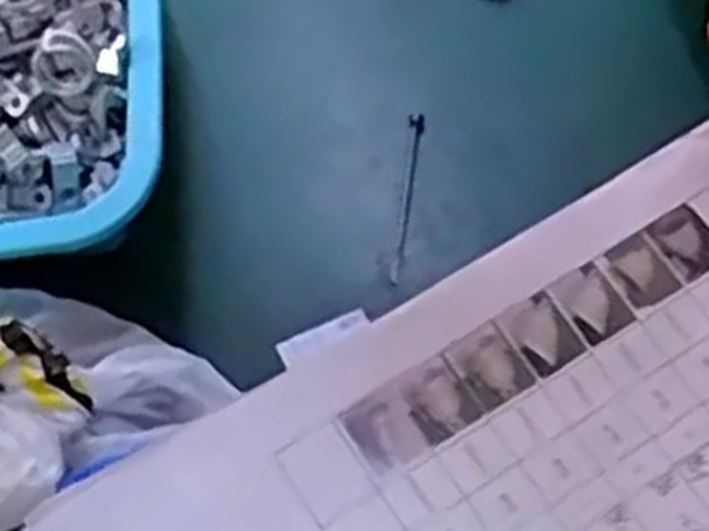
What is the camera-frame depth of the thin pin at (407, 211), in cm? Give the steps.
Edge pixels: (418, 113), (396, 287)
Actual span parallel to the image plane ≈ 7.2 cm
Span in pixels = sqrt((418 - 396)^2 + (287 - 113)^2) = 175 px
Focal length ≈ 1150 px
Depth = focal length * actual span / span in pixels = 1150 * 7.2 / 175 = 47.3 cm
